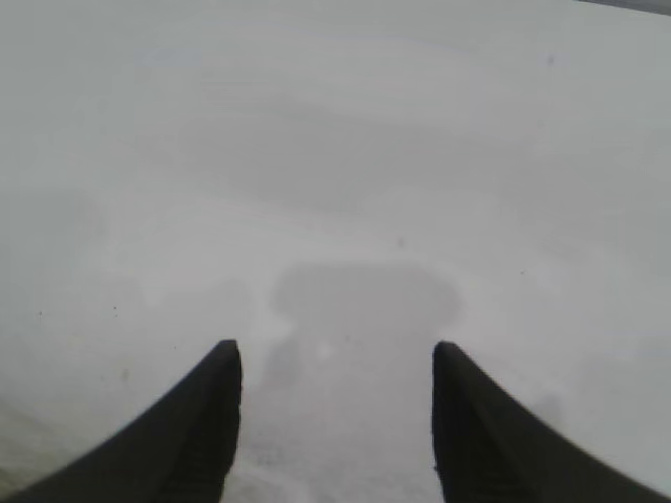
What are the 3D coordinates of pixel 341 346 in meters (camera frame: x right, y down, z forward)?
(0.001, 0.043, 0.217)

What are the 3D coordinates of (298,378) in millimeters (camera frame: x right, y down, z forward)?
(-16, 56, 215)

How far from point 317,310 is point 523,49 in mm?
143

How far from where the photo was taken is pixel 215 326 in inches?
8.78

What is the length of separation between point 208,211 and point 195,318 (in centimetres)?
4.6

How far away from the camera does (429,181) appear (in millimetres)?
226

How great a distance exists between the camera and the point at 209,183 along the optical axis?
0.234 metres

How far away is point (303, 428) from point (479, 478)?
5.20 inches

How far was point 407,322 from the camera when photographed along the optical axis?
216mm

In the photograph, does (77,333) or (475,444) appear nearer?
(475,444)

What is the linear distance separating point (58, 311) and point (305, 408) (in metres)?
0.113

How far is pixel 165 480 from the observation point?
0.071m

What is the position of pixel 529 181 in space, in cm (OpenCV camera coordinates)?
(7.9, -2.4, 22.3)

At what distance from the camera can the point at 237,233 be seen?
229 mm

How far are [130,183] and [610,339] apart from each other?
8.19 inches

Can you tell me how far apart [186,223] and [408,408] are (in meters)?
0.120

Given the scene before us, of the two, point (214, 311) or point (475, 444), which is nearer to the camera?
point (475, 444)

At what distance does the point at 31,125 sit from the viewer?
246 mm

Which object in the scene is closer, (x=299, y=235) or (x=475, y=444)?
(x=475, y=444)

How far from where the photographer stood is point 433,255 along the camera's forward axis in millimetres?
221

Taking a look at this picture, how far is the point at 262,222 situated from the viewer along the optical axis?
0.229 m
